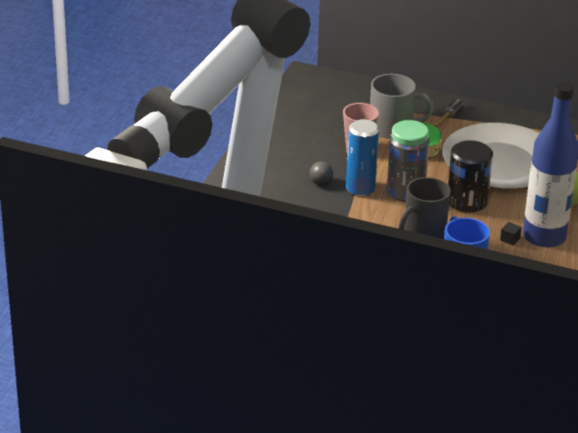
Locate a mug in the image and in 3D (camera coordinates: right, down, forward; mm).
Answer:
(396,101), at (198, -213, 3239)

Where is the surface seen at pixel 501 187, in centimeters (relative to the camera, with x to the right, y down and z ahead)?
(38.1, -5.3, 313.3)

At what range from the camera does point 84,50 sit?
4.731m

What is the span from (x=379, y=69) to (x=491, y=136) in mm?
468

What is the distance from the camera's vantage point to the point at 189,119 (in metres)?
2.603

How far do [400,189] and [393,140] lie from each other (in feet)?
0.310

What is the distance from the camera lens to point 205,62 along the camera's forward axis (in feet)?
8.585

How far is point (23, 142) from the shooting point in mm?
2343

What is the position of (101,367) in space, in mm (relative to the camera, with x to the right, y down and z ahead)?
(-268, 216, 2502)

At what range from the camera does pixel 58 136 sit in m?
4.382

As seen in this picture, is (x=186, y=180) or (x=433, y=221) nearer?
(x=186, y=180)

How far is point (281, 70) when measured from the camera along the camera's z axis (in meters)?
2.640

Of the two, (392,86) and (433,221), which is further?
(392,86)

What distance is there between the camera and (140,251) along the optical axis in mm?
2353

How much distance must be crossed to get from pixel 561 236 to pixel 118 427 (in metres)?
0.894

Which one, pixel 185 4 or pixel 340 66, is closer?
pixel 340 66

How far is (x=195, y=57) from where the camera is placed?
15.478 ft

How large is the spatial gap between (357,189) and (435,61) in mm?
603
